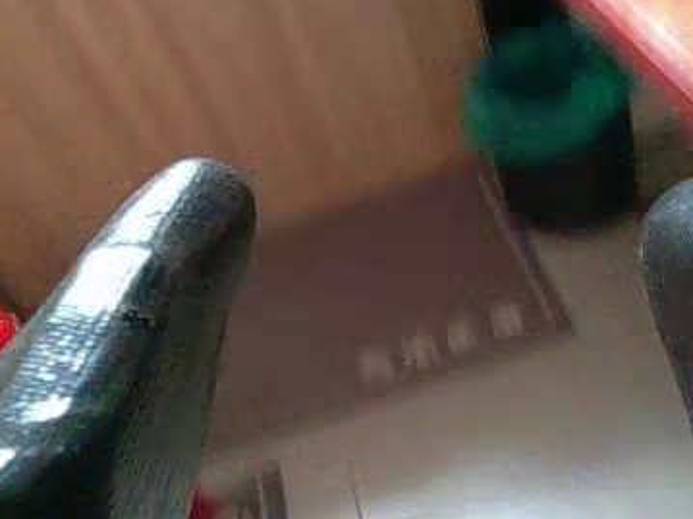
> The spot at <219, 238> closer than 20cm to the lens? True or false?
True.
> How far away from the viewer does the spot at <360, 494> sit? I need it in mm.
About 958mm.
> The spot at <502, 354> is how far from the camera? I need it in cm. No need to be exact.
About 103cm.
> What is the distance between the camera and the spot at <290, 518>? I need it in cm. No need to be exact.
About 97cm.
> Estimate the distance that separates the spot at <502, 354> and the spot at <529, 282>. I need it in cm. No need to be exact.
About 13cm.
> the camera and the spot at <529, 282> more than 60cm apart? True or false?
True.
